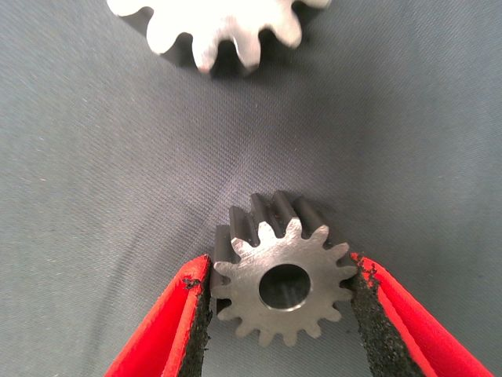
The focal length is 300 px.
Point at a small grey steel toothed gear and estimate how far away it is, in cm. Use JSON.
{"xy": [278, 278], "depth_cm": 9.1}
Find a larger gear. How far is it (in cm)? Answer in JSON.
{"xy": [236, 21], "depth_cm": 6.2}
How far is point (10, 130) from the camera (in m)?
0.09
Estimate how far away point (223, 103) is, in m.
0.09
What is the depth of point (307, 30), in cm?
9.1
